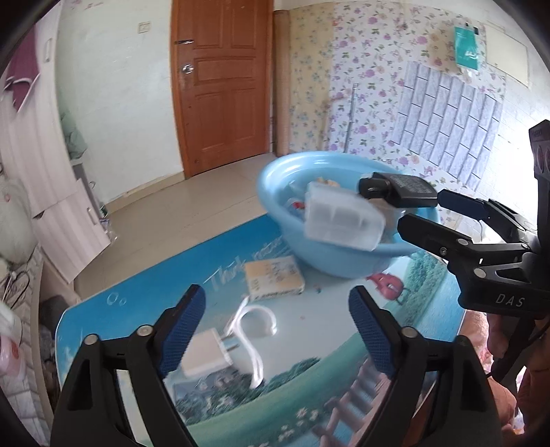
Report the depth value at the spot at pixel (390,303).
I'd say 22.7 centimetres.

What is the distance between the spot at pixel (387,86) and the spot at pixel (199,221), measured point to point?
That's roughly 146.7 centimetres.

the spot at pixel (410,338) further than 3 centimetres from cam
yes

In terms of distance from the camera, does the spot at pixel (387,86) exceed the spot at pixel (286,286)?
yes

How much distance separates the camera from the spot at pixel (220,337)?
The spot at pixel (220,337) sits about 19.9 centimetres away.

